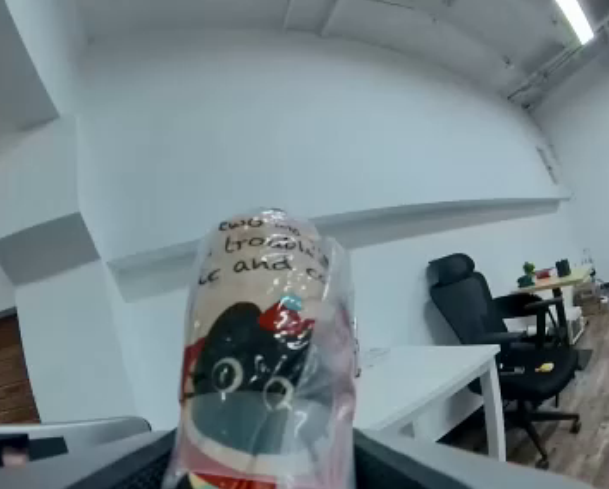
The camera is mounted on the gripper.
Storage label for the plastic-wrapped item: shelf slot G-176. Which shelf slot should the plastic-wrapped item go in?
Slot G-176
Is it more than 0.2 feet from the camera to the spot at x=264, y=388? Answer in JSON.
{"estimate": true}
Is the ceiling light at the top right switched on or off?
The ceiling light is switched on.
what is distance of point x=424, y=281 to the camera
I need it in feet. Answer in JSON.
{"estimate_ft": 5.2}
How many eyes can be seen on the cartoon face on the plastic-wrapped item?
The cartoon face has two visible eyes.
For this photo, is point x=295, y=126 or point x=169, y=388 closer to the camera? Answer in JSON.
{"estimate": "point x=169, y=388"}
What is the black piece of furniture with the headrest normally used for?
It is an office chair, used for sitting on, usually at a desk.
